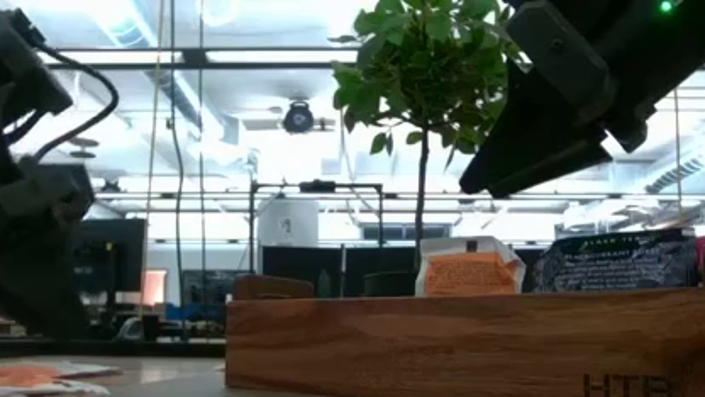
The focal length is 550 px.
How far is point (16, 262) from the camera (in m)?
0.375
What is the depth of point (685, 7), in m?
0.267
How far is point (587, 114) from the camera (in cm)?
23.8
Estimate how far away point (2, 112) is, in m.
0.397
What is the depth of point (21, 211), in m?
0.338
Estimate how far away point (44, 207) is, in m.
0.348
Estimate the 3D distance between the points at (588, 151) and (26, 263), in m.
0.386
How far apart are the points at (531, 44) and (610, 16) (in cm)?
8.0
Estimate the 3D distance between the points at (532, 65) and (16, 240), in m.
0.336
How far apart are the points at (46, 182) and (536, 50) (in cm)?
30.1
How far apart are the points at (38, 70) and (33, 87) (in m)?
0.013
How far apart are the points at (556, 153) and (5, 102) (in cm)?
37.3
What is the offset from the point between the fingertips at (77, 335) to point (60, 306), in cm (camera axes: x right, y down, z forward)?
0.2, -2.4, -2.8
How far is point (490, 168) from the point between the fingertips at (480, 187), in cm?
3.9
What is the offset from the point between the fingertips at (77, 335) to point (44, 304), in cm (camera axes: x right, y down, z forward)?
-0.5, -2.5, -3.6
